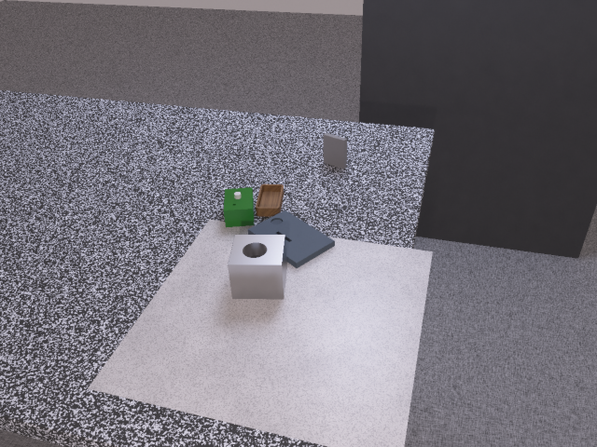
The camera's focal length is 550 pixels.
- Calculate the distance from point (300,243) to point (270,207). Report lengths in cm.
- 11.1 centimetres
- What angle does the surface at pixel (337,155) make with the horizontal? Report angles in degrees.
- 90 degrees
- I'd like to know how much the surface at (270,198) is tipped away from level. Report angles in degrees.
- 0 degrees
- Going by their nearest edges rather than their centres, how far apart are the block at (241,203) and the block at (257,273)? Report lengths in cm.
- 10.9 centimetres
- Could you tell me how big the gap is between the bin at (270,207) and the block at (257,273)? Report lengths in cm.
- 13.8 centimetres
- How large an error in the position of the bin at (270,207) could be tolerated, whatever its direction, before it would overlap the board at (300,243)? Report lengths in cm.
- 0.6 centimetres
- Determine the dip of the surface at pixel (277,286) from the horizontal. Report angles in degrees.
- 90 degrees
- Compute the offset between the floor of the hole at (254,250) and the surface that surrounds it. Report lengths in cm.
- 2.4 centimetres
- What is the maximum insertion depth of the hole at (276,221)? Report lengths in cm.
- 0.4 centimetres
